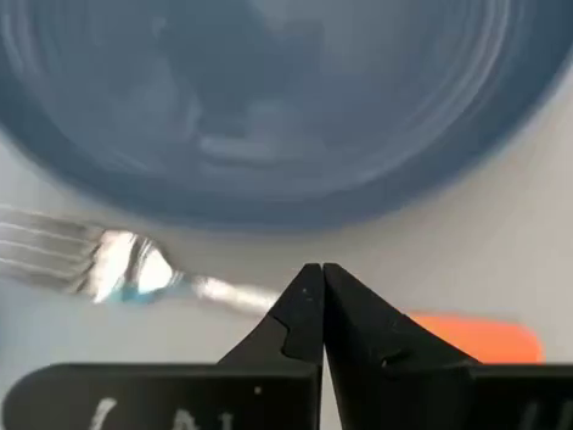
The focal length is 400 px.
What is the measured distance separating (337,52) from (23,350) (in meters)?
0.17

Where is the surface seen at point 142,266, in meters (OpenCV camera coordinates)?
(-0.054, 0.019, 0.147)

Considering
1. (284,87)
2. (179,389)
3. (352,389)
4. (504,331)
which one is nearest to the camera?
(179,389)

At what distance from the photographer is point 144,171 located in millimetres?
142

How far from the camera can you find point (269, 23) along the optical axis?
0.539 feet

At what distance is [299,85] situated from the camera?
0.518ft

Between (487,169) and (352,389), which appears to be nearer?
(352,389)

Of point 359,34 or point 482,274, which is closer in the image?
point 482,274

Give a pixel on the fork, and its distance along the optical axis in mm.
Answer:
(125,266), 148 mm

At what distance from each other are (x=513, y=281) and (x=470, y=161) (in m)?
0.05

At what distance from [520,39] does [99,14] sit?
168mm

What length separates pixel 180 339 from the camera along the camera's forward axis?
0.461 feet

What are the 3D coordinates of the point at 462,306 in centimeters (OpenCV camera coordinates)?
(6.2, 3.2, 13.9)

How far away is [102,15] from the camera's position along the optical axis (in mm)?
166

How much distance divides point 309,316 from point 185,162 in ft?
0.30

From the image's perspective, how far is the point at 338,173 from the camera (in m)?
0.14

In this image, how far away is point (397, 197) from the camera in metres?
0.14

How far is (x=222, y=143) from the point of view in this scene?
0.15 metres
